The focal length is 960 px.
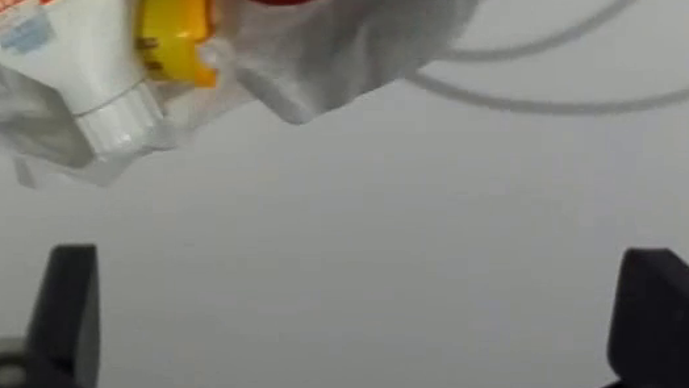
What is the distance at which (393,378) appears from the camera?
666 millimetres

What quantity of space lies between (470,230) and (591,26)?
5.66 inches

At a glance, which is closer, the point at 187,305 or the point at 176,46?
the point at 176,46

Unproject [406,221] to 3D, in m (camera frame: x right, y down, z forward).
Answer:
(0.032, 0.015, 0.541)

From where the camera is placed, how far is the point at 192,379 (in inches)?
24.45

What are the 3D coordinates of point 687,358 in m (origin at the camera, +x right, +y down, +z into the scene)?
(0.048, 0.023, 0.150)

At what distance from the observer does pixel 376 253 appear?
0.556 metres

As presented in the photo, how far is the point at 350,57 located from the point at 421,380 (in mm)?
373

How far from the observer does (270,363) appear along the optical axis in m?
0.625

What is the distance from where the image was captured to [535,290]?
2.017 ft

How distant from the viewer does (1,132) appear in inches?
13.47

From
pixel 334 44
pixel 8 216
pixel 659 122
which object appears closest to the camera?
pixel 334 44

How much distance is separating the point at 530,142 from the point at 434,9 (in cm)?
18.5

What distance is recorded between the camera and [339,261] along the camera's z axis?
0.556m

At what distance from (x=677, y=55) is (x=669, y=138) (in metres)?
0.058

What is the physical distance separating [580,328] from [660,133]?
17.8 centimetres

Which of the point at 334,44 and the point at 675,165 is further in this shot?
the point at 675,165

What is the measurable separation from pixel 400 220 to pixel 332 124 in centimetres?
8.8

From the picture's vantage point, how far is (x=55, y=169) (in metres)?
0.455

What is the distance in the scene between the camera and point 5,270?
506 millimetres

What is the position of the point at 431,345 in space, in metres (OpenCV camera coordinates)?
(0.054, 0.096, 0.642)

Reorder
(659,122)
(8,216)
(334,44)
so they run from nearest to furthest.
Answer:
1. (334,44)
2. (8,216)
3. (659,122)
